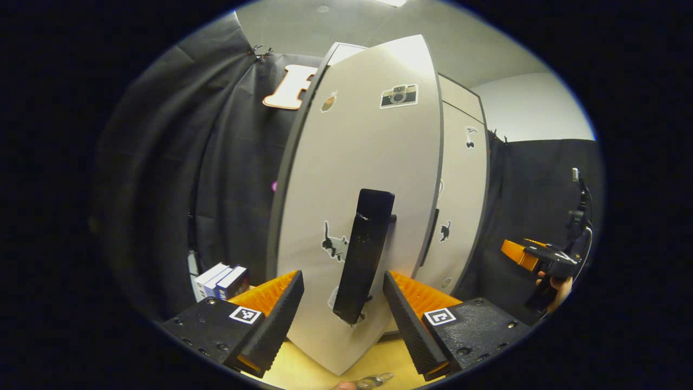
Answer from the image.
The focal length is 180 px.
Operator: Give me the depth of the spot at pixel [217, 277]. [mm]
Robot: About 352mm.
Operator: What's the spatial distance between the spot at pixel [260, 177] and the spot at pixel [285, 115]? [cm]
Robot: That's roughly 29.5cm.
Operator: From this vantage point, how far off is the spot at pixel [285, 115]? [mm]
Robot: 578mm.
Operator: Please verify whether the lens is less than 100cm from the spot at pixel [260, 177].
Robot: yes
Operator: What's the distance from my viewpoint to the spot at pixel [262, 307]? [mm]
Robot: Depth: 73mm.
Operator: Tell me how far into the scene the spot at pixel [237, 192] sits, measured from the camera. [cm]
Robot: Close to 58.6cm.
